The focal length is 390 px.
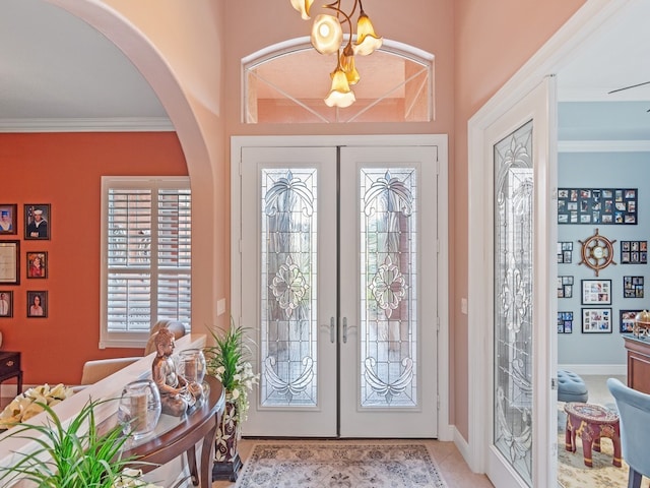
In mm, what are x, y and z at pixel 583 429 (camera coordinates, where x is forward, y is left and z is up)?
(2889, -1927, -1382)

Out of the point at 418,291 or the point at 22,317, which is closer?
the point at 418,291

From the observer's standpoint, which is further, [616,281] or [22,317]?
[616,281]

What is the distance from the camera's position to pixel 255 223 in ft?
10.6

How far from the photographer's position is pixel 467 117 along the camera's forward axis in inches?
114

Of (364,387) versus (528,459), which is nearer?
(528,459)

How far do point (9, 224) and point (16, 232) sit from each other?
12 centimetres

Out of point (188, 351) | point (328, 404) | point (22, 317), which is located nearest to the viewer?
point (188, 351)

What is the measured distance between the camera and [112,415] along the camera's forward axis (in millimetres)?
1659

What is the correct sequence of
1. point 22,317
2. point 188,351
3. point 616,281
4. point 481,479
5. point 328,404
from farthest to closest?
point 616,281, point 22,317, point 328,404, point 481,479, point 188,351

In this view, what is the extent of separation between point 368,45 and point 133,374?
2002 mm

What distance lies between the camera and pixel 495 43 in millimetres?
2387

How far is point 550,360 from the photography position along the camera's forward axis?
1.88 m

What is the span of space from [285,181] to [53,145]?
2.91m

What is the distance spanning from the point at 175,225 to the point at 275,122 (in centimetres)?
170

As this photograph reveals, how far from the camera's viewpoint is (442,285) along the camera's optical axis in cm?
319

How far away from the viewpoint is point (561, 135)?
4.98 metres

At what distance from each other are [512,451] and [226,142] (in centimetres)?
303

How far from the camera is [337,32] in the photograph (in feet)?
5.59

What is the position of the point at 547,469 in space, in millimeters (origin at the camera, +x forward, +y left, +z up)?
(1899, -1093, -1103)

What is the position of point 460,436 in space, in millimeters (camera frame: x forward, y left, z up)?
(3006, -1052, -1493)

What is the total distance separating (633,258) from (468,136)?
3974 millimetres

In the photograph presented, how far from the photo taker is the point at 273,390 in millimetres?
3248
